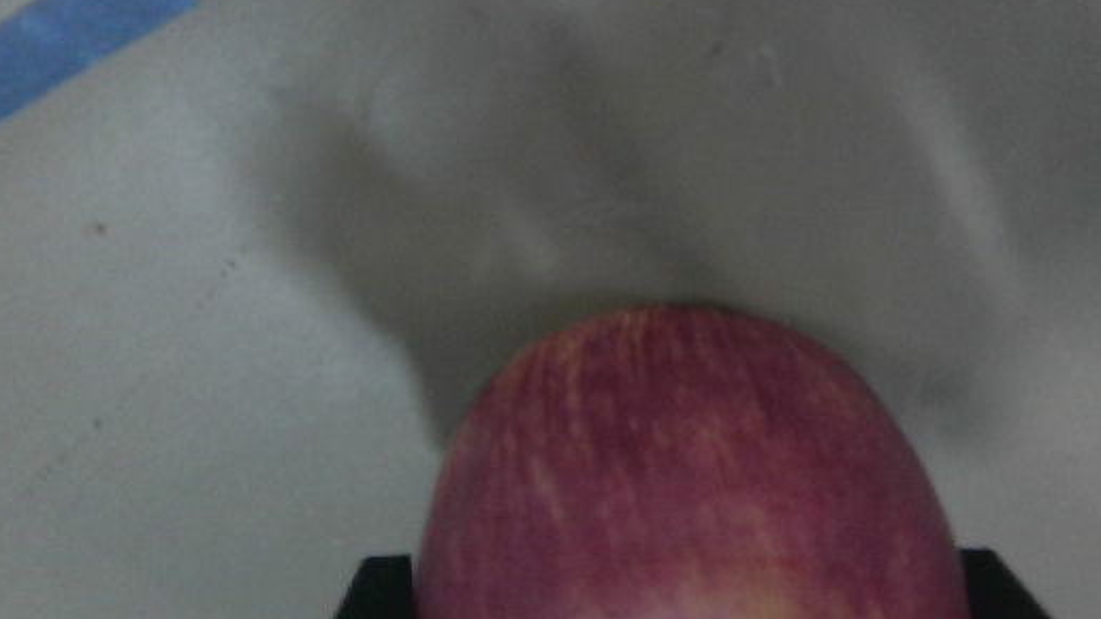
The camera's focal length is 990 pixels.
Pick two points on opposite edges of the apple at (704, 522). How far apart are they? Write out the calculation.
Actual size: about 6.9 cm
Edges: (427, 522), (946, 522)
Size in pixels = 946 - 427 = 519 px
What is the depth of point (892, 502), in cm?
12.2
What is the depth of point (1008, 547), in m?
0.178
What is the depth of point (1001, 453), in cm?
16.7
